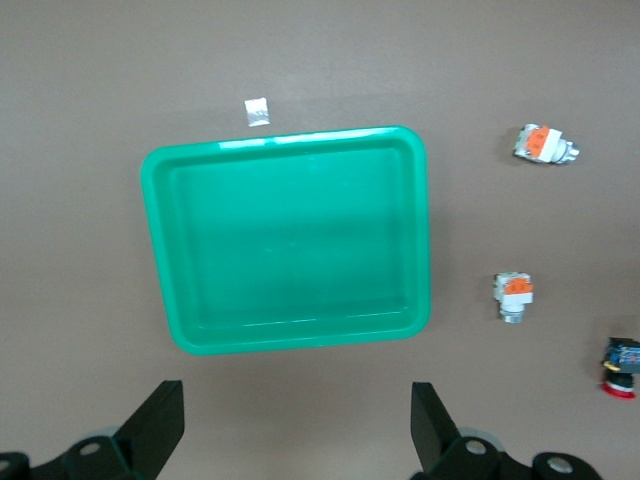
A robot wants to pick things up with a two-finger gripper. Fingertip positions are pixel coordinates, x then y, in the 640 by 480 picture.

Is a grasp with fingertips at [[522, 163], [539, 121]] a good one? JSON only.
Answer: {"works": true}

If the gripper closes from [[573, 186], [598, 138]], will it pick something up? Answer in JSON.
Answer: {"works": false, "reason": "misses"}

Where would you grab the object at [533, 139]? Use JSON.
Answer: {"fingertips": [[538, 171], [556, 123]]}

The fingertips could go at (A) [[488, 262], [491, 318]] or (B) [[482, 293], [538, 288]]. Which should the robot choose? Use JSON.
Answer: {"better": "B", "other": "slips"}

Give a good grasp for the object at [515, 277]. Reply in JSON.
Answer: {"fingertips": [[500, 321], [522, 268]]}

